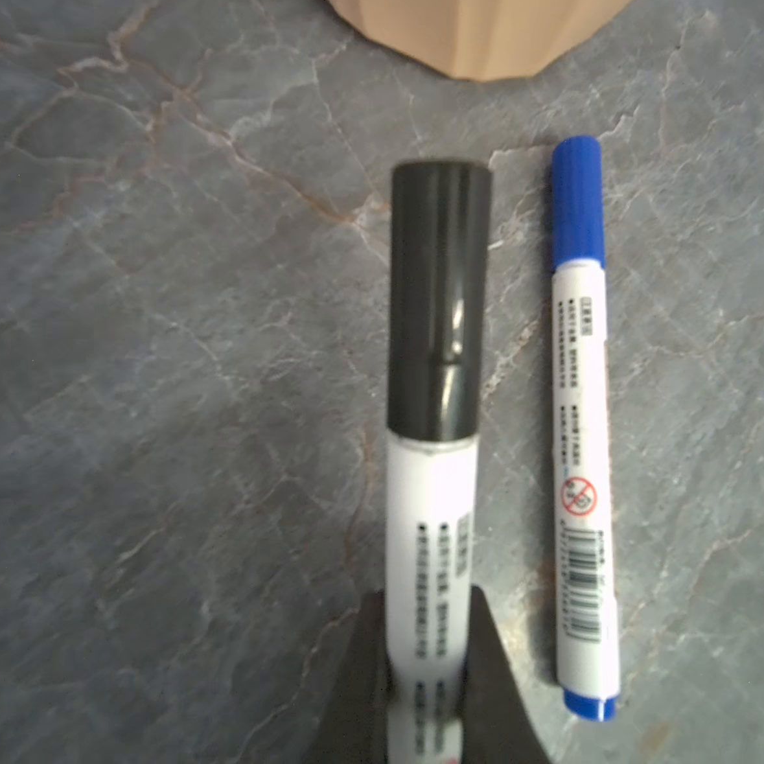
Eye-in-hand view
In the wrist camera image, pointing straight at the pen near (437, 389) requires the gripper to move up.
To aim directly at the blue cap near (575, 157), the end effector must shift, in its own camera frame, up.
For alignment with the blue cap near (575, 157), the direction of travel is right.
